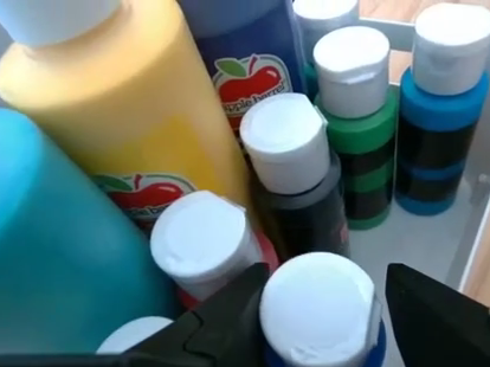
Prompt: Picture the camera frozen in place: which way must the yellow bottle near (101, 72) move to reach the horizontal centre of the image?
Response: right

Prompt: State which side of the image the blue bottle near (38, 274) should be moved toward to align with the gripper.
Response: right

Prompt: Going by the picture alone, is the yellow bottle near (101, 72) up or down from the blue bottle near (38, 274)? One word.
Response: up

